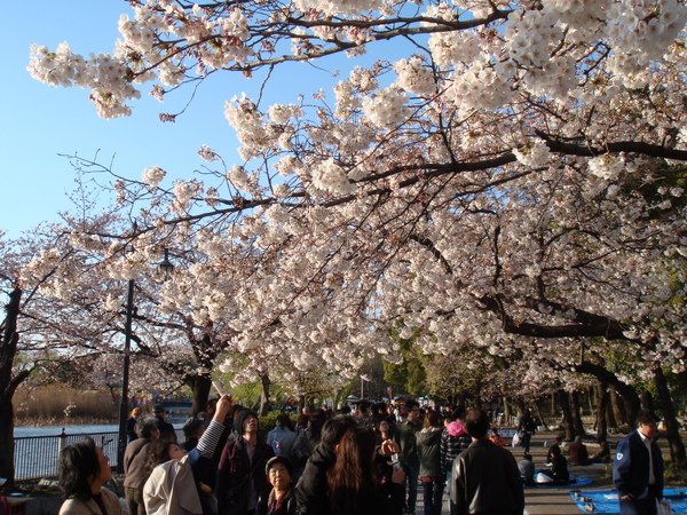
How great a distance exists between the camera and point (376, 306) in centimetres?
1517

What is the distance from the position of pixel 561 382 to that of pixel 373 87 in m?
22.1

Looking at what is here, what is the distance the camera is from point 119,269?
28.1 feet

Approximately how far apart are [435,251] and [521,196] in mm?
1895

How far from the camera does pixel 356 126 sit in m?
8.34

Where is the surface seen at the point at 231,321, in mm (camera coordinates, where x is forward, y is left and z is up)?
(13172, 2056, -1171)

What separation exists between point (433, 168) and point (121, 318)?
49.3ft

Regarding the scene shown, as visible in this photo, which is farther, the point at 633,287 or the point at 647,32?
the point at 633,287

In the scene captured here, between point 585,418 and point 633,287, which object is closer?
point 633,287

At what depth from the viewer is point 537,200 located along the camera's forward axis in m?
12.4

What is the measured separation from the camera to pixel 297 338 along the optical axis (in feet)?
41.5

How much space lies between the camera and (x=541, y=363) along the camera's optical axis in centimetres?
2030

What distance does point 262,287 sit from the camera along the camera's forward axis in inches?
357

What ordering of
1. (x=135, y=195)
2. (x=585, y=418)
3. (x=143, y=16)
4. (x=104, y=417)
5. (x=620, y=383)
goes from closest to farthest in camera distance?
(x=143, y=16) → (x=135, y=195) → (x=620, y=383) → (x=104, y=417) → (x=585, y=418)

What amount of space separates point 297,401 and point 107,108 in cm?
2699

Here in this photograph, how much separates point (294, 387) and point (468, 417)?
2653 centimetres

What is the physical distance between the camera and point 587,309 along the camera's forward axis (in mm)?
14852

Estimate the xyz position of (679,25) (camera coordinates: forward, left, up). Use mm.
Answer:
(3803, -1787, 1233)

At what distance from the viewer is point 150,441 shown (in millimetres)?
6367

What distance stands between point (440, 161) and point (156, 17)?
4.60 metres

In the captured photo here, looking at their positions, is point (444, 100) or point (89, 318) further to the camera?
point (89, 318)

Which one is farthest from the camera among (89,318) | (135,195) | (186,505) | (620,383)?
(89,318)

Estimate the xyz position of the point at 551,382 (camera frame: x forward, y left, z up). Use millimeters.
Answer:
(28938, -8410, -5074)
